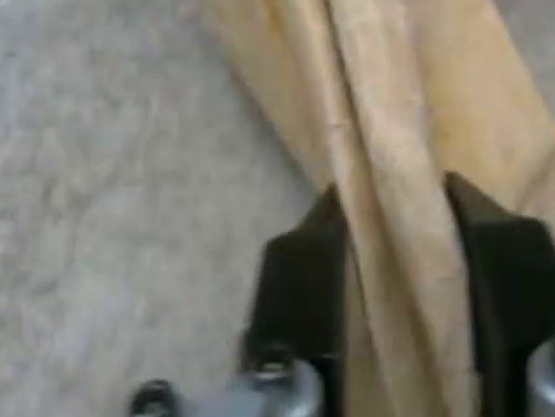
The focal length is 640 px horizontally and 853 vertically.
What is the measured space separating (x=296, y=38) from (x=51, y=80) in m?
0.088

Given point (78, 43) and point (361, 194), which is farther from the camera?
point (78, 43)

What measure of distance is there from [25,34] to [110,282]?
0.075m

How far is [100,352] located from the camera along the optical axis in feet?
0.508

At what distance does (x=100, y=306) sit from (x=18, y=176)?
40 mm

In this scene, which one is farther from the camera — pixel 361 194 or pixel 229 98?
pixel 229 98

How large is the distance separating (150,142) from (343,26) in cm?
7.0

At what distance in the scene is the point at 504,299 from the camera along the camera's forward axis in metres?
0.098

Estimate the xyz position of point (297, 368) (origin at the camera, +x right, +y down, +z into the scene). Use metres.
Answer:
(0.003, 0.017, 0.092)

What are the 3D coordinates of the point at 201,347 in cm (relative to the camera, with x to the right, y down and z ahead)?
(-1.7, 2.4, 15.3)

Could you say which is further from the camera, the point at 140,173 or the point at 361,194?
the point at 140,173

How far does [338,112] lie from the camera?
130 millimetres

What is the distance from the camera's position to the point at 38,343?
0.516ft

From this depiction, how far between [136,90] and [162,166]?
23mm

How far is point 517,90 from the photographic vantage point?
0.504ft

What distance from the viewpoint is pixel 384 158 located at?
12.1 cm

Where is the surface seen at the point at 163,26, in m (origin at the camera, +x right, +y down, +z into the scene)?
(-0.034, -0.042, 0.199)

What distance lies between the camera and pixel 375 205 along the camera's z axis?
12.5cm

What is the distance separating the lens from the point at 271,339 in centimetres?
9.6

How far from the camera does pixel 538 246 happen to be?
106 millimetres

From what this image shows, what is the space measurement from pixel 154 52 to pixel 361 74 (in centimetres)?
8.7
